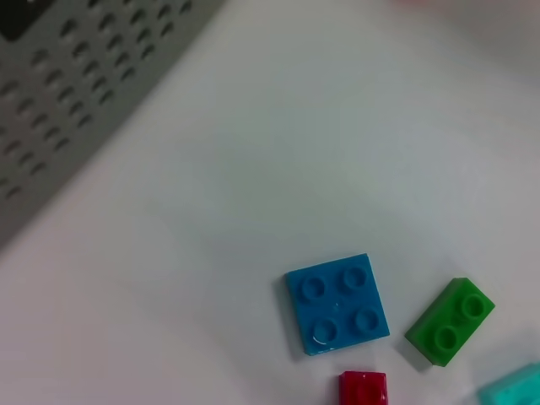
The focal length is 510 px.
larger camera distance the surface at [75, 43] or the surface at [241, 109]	The surface at [241, 109].
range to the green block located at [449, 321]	7.5 inches.
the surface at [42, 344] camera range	7.2 inches.
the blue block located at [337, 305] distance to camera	7.5 inches.
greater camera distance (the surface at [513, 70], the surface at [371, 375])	The surface at [513, 70].
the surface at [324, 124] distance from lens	8.2 inches.
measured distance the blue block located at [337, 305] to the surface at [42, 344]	4.2 inches.
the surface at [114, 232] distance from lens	7.6 inches.
